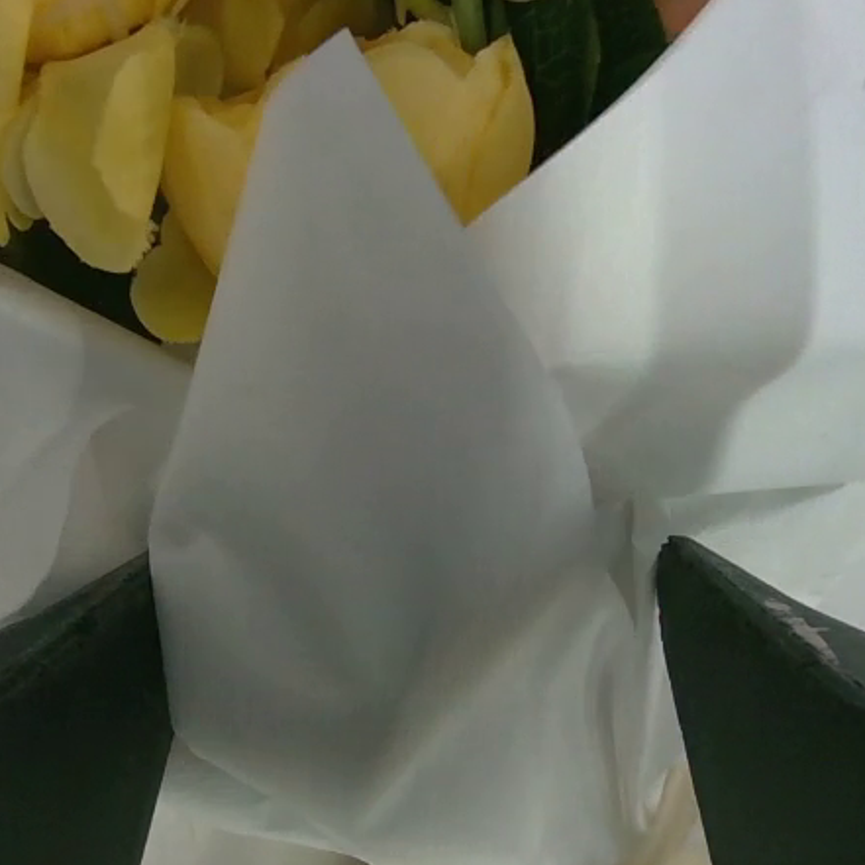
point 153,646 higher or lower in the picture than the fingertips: lower
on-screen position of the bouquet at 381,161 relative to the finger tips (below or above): above
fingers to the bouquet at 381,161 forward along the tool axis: 1.5cm
